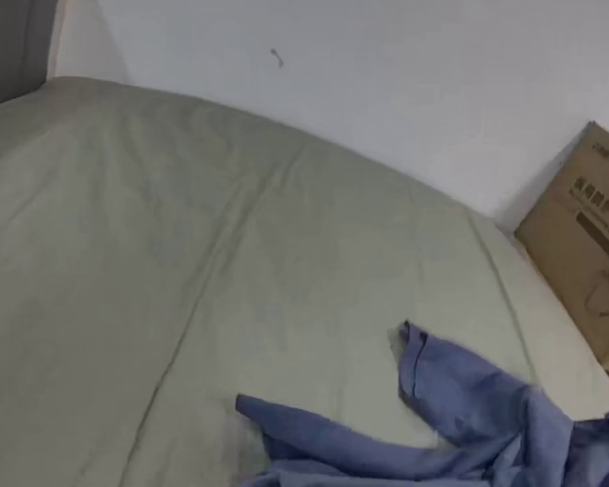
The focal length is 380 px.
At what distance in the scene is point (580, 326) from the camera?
0.83 m

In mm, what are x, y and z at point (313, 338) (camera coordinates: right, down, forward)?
(10, 94, 365)

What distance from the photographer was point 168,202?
0.47 m

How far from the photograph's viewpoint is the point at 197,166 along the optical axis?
0.59 m

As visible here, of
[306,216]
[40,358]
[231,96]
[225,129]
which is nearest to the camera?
[40,358]

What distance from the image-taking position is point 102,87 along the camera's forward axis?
83.0cm

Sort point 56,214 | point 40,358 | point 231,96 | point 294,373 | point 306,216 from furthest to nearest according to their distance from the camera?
point 231,96
point 306,216
point 56,214
point 294,373
point 40,358

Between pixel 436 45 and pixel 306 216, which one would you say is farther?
pixel 436 45

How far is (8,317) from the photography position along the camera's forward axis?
0.807 feet

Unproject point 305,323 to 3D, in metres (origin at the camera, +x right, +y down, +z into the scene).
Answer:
(0.002, 0.082, 0.378)

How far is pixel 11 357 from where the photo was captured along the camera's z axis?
22.0 cm

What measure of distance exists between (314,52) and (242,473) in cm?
97.1

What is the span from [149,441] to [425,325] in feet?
1.21

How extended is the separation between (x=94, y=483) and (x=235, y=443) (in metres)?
0.11

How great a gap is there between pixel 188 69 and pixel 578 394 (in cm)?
114.6

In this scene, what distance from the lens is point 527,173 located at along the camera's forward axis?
111.1 centimetres

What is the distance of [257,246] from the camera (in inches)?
18.14

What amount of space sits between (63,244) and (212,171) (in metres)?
0.29

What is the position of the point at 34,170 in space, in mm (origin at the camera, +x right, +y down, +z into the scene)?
(-363, -125, 433)

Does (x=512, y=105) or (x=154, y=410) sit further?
(x=512, y=105)

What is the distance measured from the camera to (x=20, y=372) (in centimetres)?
21.4

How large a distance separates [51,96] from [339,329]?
803 millimetres

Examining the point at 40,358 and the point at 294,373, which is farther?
the point at 294,373
